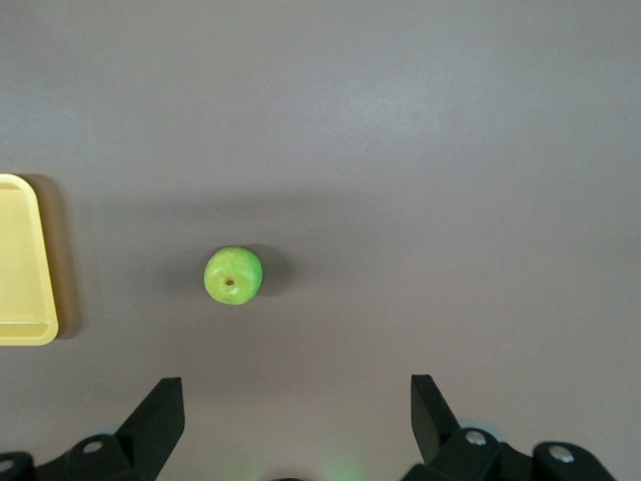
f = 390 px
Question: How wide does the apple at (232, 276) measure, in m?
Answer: 0.080 metres.

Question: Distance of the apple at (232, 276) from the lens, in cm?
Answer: 52.7 centimetres.

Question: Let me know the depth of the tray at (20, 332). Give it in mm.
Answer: 603 millimetres.

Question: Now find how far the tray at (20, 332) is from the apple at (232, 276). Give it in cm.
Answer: 37.3 centimetres.

